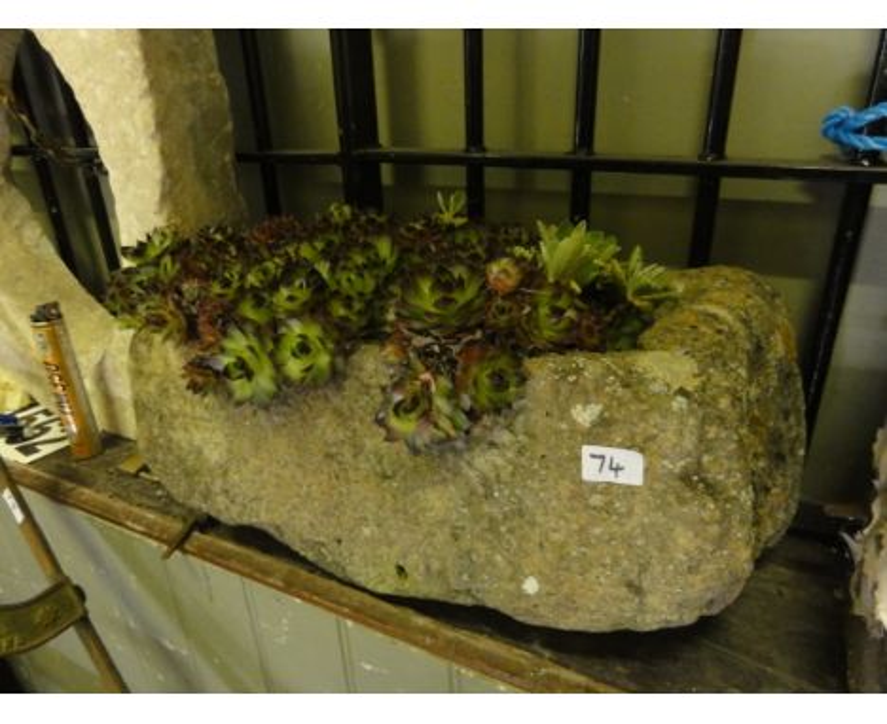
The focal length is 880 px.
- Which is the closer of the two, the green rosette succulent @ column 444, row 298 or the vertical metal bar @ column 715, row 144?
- Weighing the green rosette succulent @ column 444, row 298 against the vertical metal bar @ column 715, row 144 for camera distance, the nearer is the green rosette succulent.
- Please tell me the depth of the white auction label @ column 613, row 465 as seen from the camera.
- The estimated depth of the white auction label @ column 613, row 465 from the camera is 645 millimetres.
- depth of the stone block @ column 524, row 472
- From where the picture was taken, the stone block @ column 524, row 472 is about 672 millimetres away.
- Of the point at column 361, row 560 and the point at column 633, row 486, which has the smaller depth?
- Of the point at column 361, row 560 and the point at column 633, row 486, the shallower in depth is the point at column 633, row 486.
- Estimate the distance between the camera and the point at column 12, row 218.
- From the look of it, the point at column 12, row 218 is 1080 millimetres from the camera.
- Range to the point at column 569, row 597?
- Seen from the camera, the point at column 569, row 597 lies at a depth of 683 millimetres.
